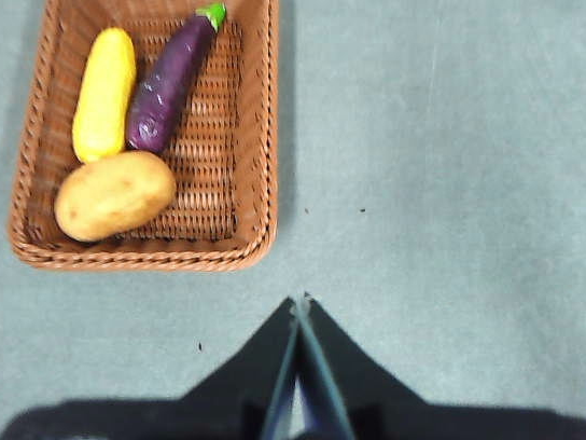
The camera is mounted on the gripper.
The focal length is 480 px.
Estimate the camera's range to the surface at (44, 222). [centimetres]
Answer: 38.2 centimetres
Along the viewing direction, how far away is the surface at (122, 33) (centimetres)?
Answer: 43.3 centimetres
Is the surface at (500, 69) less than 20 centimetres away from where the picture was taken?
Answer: no
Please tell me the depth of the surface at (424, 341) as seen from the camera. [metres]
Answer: 0.424 metres
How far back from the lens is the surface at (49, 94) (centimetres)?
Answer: 39.5 centimetres
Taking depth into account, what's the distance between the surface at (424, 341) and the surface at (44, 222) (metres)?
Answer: 0.327 metres
